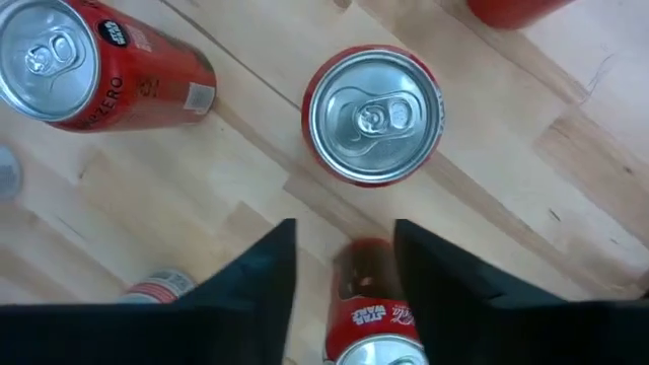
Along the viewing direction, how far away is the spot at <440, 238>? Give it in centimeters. 8.8 centimeters
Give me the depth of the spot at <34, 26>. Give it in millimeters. 143 millimeters
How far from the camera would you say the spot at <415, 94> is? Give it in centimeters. 13.4 centimeters
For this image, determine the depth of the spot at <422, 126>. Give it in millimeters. 137 millimeters
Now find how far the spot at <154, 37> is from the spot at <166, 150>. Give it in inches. 4.5 inches
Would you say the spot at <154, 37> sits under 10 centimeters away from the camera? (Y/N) N
